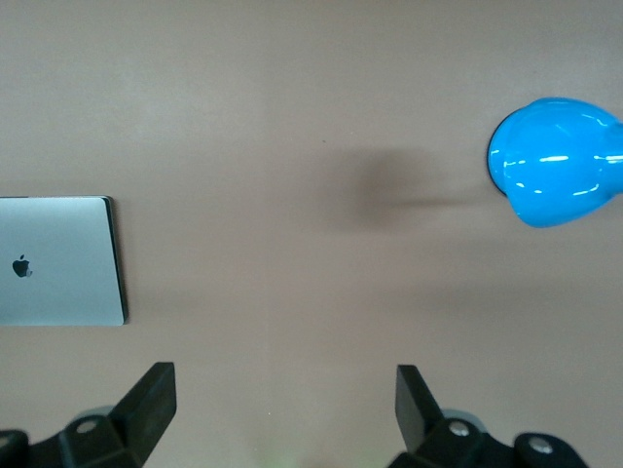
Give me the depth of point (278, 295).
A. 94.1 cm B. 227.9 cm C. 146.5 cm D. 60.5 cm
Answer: D
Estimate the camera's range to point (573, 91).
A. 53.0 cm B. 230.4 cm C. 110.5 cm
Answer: A
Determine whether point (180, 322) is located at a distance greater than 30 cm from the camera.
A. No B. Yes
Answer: B
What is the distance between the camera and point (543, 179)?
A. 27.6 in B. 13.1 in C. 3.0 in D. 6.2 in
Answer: B
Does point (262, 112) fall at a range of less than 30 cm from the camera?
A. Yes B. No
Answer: B
